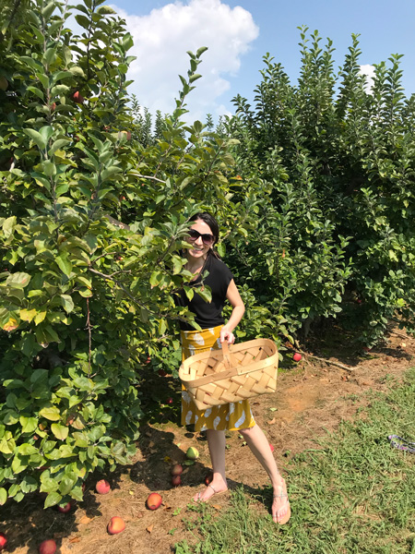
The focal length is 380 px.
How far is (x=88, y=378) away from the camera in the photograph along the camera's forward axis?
2141mm

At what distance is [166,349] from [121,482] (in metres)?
1.06

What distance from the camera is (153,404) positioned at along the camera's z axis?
3910mm

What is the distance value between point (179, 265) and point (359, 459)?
2.37 metres

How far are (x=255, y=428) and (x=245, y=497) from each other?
1.93ft

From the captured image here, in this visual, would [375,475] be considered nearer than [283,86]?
Yes

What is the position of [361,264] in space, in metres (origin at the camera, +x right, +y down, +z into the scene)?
(1.93, -0.16, 4.79)

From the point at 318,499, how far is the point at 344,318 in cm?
307

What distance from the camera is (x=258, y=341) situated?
8.55 ft

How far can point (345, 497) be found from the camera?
8.63ft

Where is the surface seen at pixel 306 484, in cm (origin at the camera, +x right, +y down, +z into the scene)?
(72, 151, 276)

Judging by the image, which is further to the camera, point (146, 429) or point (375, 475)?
point (146, 429)

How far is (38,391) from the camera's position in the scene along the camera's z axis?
1921mm

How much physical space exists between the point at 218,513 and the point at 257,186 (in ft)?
9.85

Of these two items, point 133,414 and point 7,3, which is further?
point 133,414

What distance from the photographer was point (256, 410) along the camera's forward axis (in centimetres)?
384

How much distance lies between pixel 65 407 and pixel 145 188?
5.19 feet

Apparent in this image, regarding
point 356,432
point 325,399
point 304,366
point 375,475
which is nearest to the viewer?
point 375,475

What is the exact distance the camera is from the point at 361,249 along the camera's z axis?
4660mm

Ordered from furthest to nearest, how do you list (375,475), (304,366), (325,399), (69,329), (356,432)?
(304,366)
(325,399)
(356,432)
(375,475)
(69,329)

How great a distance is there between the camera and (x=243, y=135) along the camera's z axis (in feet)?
16.3

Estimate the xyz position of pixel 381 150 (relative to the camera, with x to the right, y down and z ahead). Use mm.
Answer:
(2055, -1488, 4492)

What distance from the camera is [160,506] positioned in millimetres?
2689
